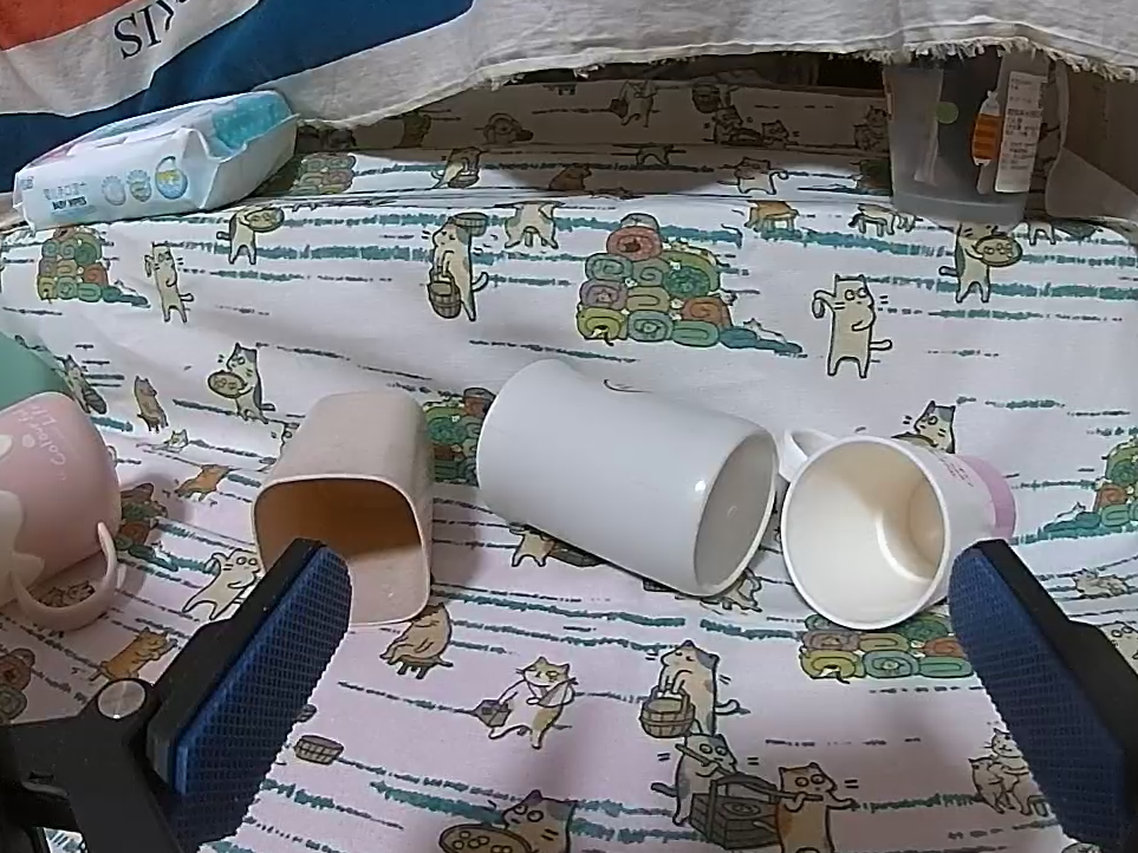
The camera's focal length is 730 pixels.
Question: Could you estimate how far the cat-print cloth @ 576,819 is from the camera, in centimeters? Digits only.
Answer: 17.8

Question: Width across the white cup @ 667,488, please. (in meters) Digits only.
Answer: 0.070

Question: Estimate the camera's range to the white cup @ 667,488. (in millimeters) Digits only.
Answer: 267

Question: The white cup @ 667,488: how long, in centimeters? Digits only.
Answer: 13.1

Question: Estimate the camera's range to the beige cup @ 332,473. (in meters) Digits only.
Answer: 0.248

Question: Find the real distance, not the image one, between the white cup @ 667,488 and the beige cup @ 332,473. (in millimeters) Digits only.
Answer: 125

